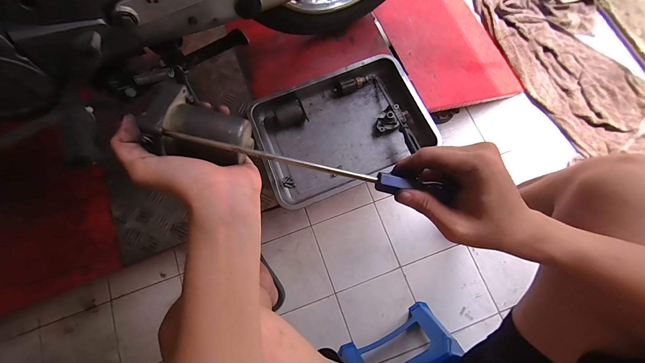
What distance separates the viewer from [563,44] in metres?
0.899

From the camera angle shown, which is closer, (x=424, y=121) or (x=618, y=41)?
(x=424, y=121)

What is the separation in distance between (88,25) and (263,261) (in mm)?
618

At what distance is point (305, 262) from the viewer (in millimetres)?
779

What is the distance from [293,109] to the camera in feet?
2.094

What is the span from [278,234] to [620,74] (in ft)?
3.991

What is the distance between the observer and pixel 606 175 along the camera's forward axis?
1.003ft

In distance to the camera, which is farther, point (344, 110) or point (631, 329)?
point (344, 110)

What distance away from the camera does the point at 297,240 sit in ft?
2.607

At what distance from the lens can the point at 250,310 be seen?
9.05 inches

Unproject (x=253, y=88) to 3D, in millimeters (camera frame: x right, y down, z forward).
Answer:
(-181, -245, 719)

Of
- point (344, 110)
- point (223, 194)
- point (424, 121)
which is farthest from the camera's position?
point (344, 110)

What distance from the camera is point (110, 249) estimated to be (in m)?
0.634

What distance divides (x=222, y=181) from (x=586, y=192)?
1.329 feet

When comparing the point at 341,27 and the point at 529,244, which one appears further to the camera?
the point at 341,27

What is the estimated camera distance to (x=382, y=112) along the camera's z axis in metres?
0.665

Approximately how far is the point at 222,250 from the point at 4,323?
980 mm

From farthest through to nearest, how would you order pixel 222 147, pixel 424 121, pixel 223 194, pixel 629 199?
pixel 424 121, pixel 629 199, pixel 222 147, pixel 223 194

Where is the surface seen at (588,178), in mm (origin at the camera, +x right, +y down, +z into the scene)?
(316, -3, 323)

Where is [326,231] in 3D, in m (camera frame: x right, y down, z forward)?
(0.012, 0.147, 0.802)

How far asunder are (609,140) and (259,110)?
1.048 m

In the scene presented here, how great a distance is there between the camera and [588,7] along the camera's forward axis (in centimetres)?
92.6

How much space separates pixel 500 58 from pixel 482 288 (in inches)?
28.37
